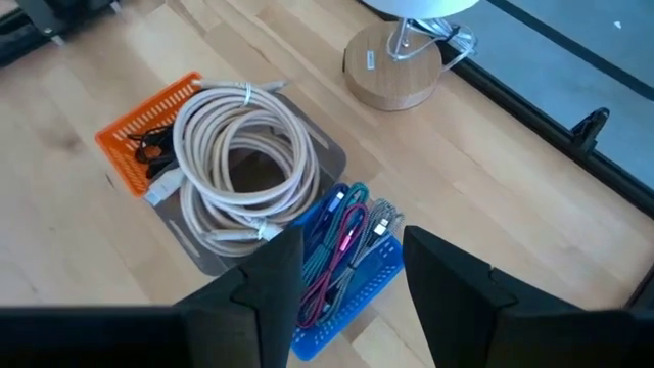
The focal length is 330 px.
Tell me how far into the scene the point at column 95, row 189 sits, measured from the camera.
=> 44.7 cm
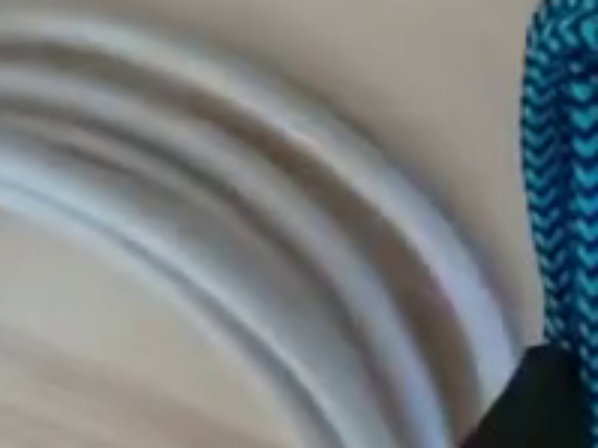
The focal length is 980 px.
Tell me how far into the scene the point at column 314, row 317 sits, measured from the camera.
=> 15.2 cm
